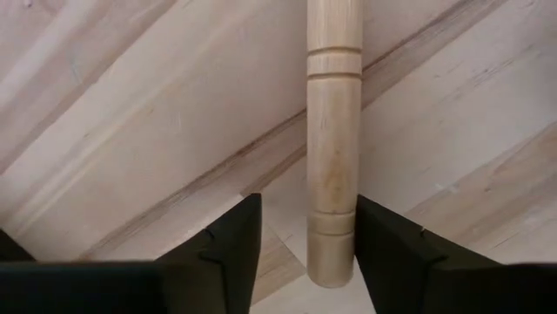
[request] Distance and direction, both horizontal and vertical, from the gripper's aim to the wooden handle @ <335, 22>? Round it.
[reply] right 1 cm / up 6 cm
